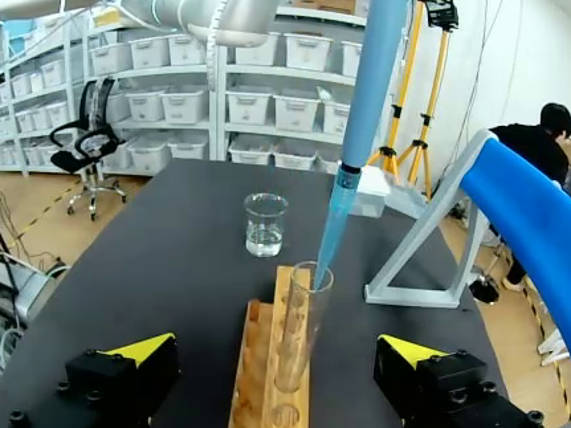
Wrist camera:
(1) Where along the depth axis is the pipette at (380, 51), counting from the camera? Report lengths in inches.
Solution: about 2.9 in
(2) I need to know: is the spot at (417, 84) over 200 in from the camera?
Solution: no
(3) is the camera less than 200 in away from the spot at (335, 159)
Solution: yes
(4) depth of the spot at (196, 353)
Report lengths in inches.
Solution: about 11.3 in
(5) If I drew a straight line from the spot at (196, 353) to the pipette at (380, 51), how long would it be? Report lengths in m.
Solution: about 0.329 m
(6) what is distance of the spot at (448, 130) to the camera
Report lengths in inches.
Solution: about 82.9 in
